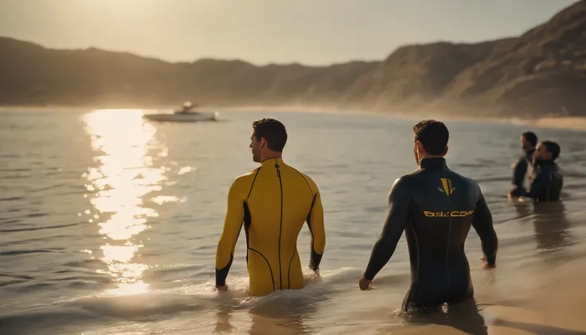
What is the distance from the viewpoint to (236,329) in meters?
5.48

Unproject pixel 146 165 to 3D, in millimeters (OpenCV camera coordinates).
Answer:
(-8028, -131, 34281)

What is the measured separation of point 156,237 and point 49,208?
5.39m

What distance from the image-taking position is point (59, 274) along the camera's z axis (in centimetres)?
888

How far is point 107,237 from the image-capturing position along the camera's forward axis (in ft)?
39.2

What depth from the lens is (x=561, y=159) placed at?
30031mm

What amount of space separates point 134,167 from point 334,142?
1065 inches

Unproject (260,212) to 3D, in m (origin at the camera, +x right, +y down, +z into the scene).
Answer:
(-0.28, 0.39, 5.39)

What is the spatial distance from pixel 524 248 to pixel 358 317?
4.19 meters

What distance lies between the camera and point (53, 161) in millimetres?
33875

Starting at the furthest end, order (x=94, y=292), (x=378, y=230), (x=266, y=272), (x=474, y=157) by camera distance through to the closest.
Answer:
(x=474, y=157)
(x=378, y=230)
(x=94, y=292)
(x=266, y=272)

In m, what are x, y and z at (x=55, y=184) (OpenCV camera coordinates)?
(-8.52, 0.60, 22.38)

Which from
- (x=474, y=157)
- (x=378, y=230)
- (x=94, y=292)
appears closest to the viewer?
(x=94, y=292)

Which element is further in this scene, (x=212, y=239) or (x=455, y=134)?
(x=455, y=134)

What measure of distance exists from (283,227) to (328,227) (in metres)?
7.57

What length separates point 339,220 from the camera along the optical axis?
13984 mm

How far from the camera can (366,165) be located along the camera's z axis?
31.5 m

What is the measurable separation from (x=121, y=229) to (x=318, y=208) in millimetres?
8227

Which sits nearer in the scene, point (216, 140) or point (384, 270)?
point (384, 270)

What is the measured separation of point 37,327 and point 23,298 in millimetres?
1652

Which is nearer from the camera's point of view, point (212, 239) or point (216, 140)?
point (212, 239)

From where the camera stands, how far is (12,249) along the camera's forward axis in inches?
419

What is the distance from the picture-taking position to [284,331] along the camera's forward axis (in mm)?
5348
